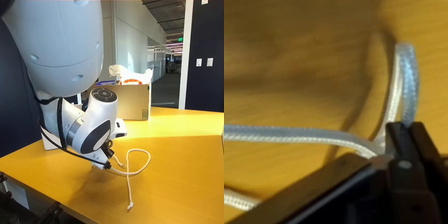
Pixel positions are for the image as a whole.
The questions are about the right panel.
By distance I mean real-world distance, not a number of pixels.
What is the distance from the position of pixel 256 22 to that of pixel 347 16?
35 mm

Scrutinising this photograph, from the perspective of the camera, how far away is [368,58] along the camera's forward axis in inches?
6.63

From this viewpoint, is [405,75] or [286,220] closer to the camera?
[286,220]

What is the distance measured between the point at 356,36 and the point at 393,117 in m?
0.06

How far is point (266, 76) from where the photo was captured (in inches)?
6.02

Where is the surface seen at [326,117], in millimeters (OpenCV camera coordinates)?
(-4, 3, 183)

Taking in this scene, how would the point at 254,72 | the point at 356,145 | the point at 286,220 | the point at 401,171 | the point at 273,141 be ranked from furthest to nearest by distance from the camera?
1. the point at 356,145
2. the point at 273,141
3. the point at 254,72
4. the point at 401,171
5. the point at 286,220

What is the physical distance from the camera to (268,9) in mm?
133

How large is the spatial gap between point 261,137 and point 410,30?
0.258ft

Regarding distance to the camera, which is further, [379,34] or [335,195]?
[379,34]

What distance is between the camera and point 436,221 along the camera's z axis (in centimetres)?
9.0

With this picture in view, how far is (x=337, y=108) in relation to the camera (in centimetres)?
18.1

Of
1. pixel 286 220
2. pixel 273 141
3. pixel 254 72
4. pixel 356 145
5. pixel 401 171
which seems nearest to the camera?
pixel 286 220

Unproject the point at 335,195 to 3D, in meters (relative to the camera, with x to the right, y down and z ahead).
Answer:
(0.000, 0.024, 0.110)

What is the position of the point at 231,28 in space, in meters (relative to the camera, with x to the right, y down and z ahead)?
(-0.036, -0.029, 0.133)

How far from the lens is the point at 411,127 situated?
0.16 metres

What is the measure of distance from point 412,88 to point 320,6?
0.05m

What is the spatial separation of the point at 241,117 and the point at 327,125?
44 millimetres

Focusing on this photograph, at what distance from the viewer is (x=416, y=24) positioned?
0.17 meters

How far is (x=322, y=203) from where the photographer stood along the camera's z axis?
106 mm

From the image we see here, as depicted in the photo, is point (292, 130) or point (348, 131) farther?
point (348, 131)

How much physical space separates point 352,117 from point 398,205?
9.6 cm

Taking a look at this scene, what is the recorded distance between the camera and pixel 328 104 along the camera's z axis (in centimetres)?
17.8
